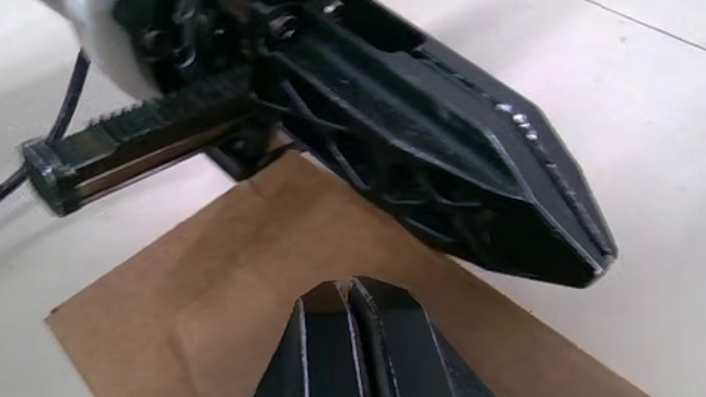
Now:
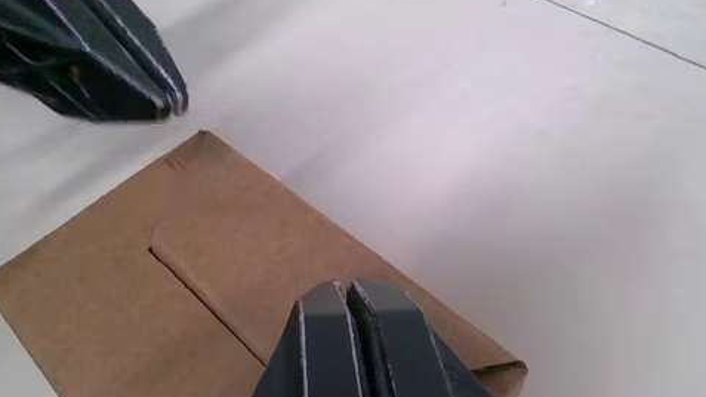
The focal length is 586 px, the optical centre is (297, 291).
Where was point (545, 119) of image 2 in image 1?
[681, 168]
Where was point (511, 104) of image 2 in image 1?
[640, 149]
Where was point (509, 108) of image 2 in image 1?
[638, 154]
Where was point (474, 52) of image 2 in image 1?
[594, 90]
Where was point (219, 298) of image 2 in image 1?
hidden
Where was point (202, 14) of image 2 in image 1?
hidden
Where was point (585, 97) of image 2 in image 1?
out of view
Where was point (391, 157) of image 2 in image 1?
hidden
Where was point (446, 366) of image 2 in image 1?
on the gripper
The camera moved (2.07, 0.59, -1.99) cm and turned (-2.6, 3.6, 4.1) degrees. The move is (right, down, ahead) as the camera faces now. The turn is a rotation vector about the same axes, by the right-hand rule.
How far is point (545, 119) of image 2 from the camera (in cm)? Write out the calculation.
Same point in image 1: (681, 168)
Lens distortion: small
Without the rotation = (681, 168) rotated by (2.6, -3.6, -4.1) degrees = (624, 120)
Disparity in x = 624 - 545 = 79 px
Pixels from centre = 624 - 297 = 327 px
Depth = (focal length * move right - pixels from centre * move ahead) / disparity = (586 * 2.07 - 327 * (-1.99)) / 79 = (1213.02 - (-650.73)) / 79 = 1863.75 / 79 = 23.6 cm
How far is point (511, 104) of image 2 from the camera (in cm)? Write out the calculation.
Same point in image 1: (640, 149)
Lens distortion: small
Without the rotation = (640, 149) rotated by (2.6, -3.6, -4.1) degrees = (585, 103)
Disparity in x = 585 - 511 = 74 px
Pixels from centre = 585 - 297 = 288 px
Depth = (focal length * move right - pixels from centre * move ahead) / disparity = (586 * 2.07 - 288 * (-1.99)) / 74 = (1213.02 - (-573.12)) / 74 = 1786.14 / 74 = 24.1 cm
